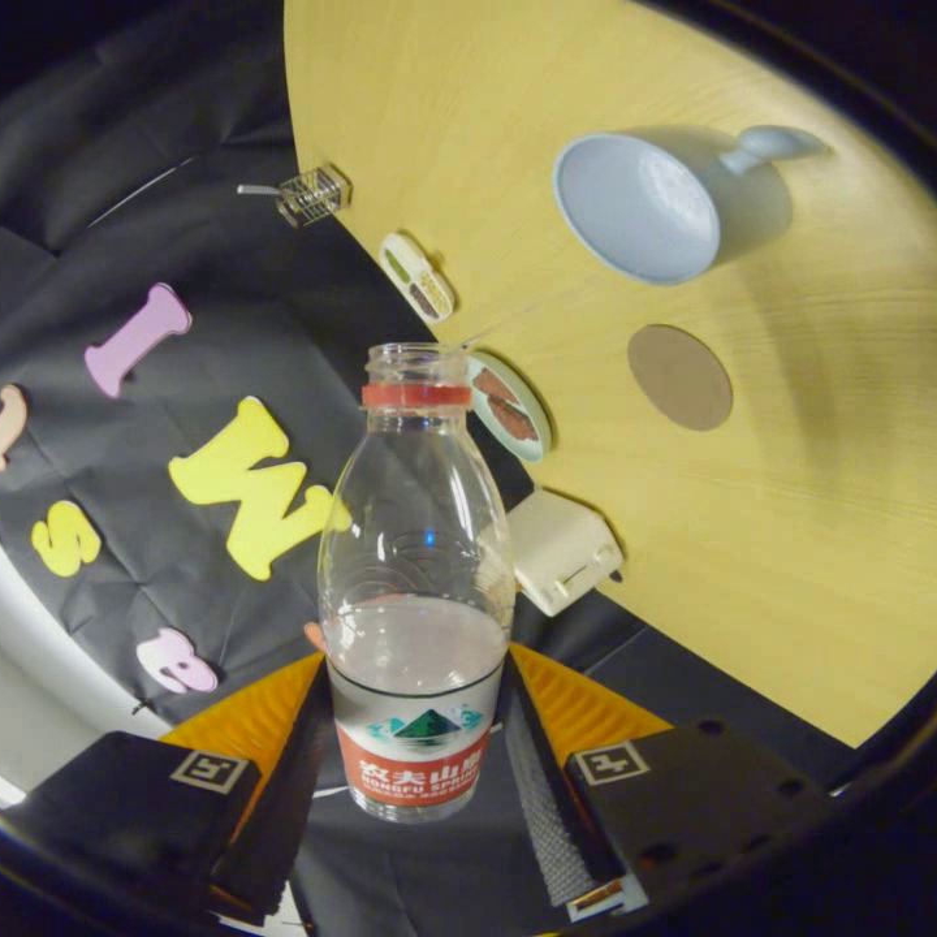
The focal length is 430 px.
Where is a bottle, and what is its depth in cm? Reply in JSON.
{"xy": [411, 564], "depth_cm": 10.2}
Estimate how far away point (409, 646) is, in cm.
10.1
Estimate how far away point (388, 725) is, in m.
0.102
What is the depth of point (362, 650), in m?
0.104
